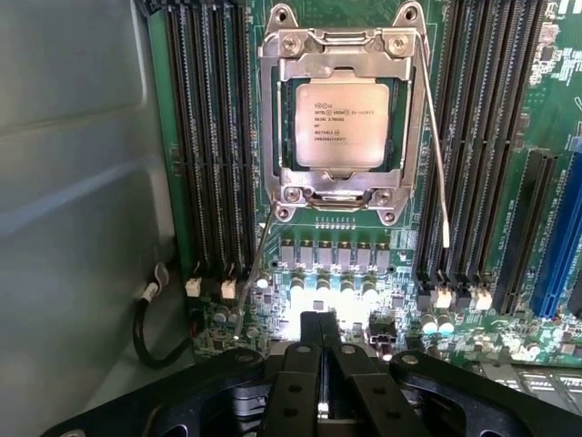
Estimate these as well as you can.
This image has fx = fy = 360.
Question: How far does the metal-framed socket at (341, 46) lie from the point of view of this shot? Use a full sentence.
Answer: The distance between the lens and the metal-framed socket at (341, 46) is 0.157 m.

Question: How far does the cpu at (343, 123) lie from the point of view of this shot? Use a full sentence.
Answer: The distance between the lens and the cpu at (343, 123) is 0.168 m.

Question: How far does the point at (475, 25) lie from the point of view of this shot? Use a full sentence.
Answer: The distance between the lens and the point at (475, 25) is 0.151 m.

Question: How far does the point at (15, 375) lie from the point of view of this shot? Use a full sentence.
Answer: The distance between the lens and the point at (15, 375) is 0.107 m.

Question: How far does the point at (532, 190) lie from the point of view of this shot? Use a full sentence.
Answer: The distance between the lens and the point at (532, 190) is 0.175 m.

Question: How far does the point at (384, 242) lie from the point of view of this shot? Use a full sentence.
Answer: The distance between the lens and the point at (384, 242) is 0.198 m.

